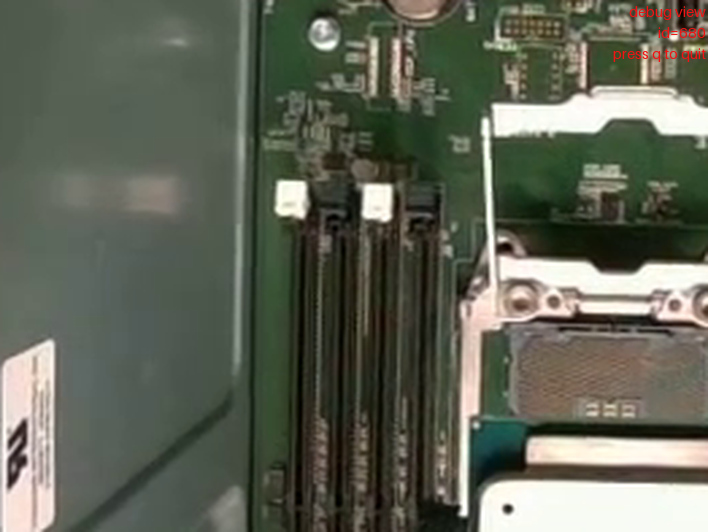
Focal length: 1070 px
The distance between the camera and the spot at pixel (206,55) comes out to 245 millimetres.
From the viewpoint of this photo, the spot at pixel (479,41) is 263 millimetres away.
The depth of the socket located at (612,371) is 265 millimetres.
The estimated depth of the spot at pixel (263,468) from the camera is 289 millimetres.
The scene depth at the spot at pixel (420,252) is 270 millimetres.
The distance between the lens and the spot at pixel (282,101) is 274 millimetres.
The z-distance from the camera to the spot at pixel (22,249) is 171 millimetres.
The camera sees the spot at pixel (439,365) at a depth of 276 millimetres.
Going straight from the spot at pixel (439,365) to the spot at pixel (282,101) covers 78 millimetres.
